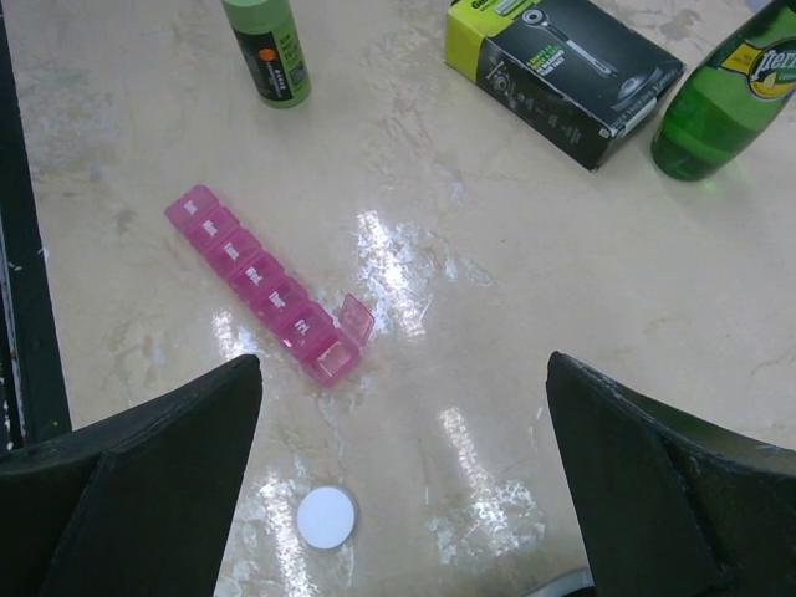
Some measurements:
Input: Which way should the bottle @ (734, 96) slide to reach the farther side edge of the photo, right or left?
(a) right
(b) left
Output: (b) left
Input: If the pink pill-organiser strip and the bottle @ (734, 96) traded places in a tray, with the pink pill-organiser strip moving to where the bottle @ (734, 96) is, which way in the image would the pink pill-organiser strip move, left or right?
(a) left
(b) right
Output: (b) right
Input: If a loop walks image rows from top to bottom, which of the pink pill-organiser strip or the bottle @ (734, 96) does it hit last?
(a) the bottle
(b) the pink pill-organiser strip
Output: (b) the pink pill-organiser strip
